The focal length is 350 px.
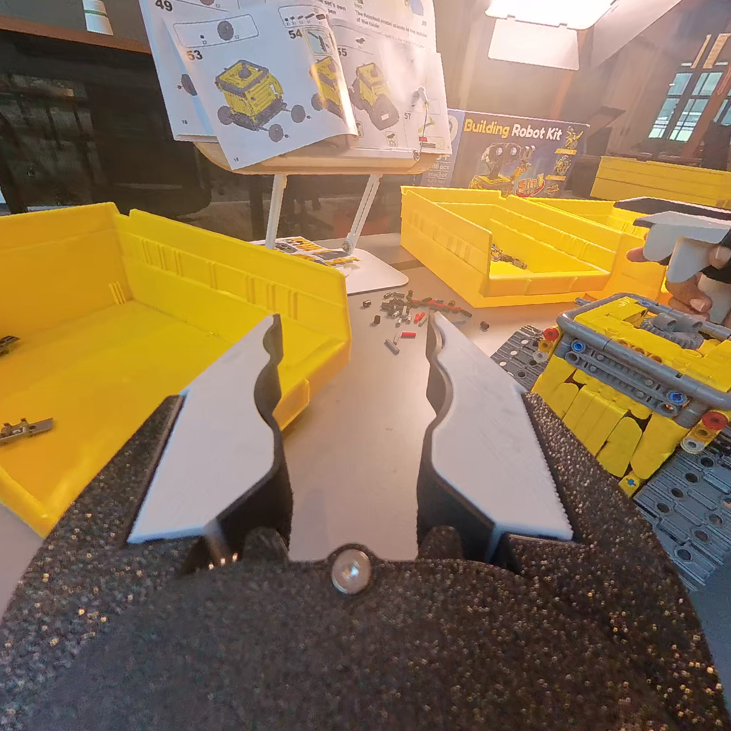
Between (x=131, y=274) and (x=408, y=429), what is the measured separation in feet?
1.117

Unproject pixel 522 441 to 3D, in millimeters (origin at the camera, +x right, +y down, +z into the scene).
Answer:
(36, 17, 80)

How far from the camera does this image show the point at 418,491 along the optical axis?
0.745 feet

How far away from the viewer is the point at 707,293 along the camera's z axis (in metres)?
0.341

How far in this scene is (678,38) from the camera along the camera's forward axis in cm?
391.1

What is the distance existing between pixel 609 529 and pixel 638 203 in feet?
1.389

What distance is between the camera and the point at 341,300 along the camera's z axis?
0.875 feet

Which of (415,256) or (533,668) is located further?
(415,256)

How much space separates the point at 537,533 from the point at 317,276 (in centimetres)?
23.7

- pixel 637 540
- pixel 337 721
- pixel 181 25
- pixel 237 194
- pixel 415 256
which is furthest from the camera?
pixel 237 194

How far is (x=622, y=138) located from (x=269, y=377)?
5.573 m

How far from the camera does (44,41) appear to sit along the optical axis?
1049 millimetres

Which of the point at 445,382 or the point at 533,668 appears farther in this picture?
the point at 445,382

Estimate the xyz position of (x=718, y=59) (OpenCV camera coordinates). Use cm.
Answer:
(424.8, -369.6, 407.2)

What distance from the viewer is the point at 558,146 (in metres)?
0.661

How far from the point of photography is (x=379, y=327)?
40.2 cm

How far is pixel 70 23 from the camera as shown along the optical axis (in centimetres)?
226.5

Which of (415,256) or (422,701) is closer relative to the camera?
(422,701)

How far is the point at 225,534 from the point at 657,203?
47.4 centimetres

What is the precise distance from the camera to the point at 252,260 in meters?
0.290

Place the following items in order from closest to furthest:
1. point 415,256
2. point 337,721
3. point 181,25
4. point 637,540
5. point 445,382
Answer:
point 337,721, point 637,540, point 445,382, point 181,25, point 415,256

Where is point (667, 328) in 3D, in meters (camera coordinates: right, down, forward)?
(0.170, -0.022, 0.197)

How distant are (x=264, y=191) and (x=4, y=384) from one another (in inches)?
81.55
